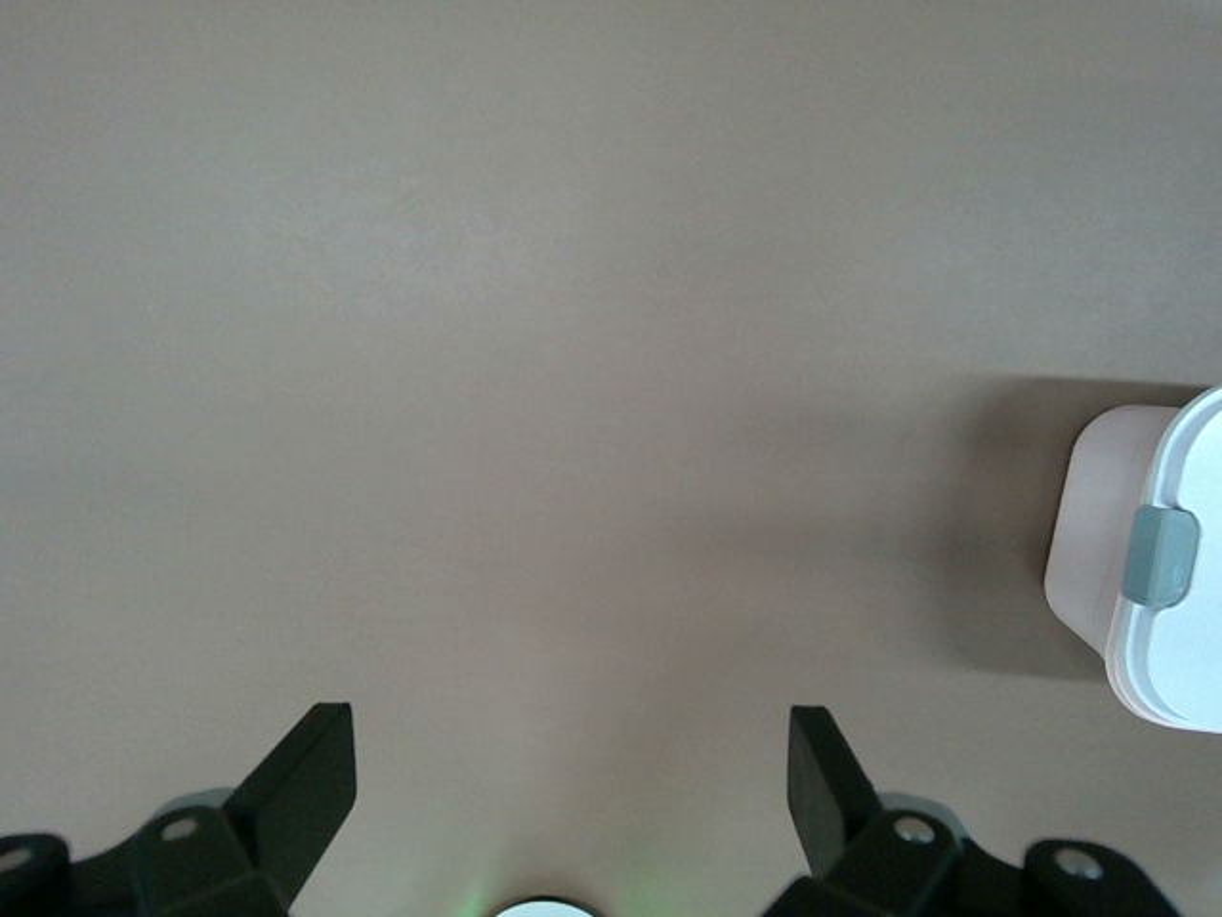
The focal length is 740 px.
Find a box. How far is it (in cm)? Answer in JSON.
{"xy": [1148, 572], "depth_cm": 47.3}
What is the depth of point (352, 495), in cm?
63.3
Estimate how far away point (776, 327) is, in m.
0.601
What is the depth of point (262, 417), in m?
0.620
